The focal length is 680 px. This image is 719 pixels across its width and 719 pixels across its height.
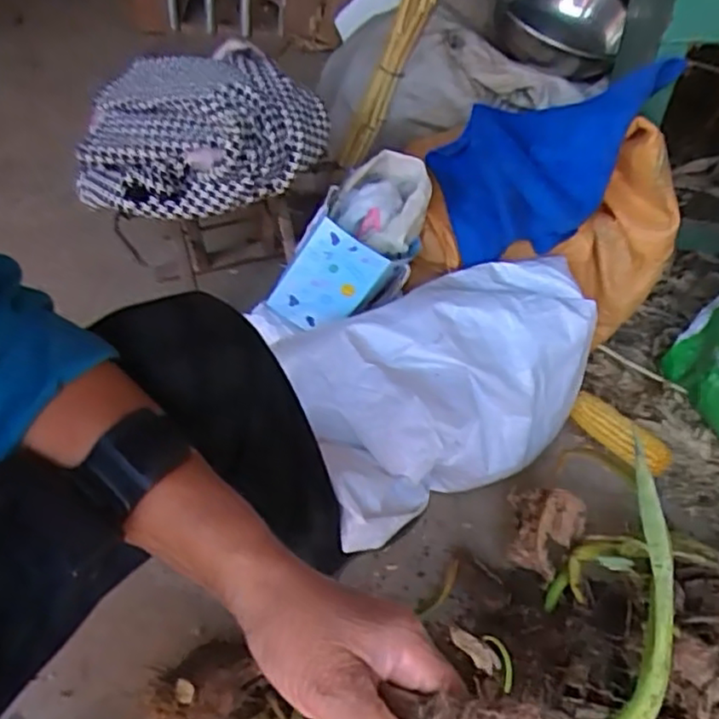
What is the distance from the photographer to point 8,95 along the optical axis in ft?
5.654

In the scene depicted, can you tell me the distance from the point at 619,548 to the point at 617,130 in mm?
489

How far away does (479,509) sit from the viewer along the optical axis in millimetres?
841

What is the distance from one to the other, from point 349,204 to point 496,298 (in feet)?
0.754

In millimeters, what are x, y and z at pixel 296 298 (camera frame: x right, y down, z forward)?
(-82, -80, 890)

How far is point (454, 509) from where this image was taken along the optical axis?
84.9 centimetres

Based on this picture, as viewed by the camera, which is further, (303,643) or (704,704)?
(704,704)

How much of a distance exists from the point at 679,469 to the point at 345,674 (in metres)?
0.734

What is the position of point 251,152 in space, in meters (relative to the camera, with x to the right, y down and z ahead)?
(-0.125, -0.240, 0.785)

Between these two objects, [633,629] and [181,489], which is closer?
[181,489]

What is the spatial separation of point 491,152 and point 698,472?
0.509 m

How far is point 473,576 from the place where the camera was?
776 millimetres

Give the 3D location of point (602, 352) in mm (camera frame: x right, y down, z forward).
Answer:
(362, -11, 1007)

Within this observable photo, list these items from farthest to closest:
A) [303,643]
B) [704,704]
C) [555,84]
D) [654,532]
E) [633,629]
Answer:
[555,84] > [633,629] > [704,704] > [654,532] > [303,643]

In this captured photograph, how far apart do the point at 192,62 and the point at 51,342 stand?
631mm

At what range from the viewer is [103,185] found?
0.844 metres

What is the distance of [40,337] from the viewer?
343 mm

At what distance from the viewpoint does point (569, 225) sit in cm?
87.5

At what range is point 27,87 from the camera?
173.7cm

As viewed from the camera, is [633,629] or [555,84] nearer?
[633,629]

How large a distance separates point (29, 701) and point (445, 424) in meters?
0.510

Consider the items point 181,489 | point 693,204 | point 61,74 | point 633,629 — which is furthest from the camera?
point 61,74

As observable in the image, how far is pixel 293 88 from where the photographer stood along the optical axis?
837 mm
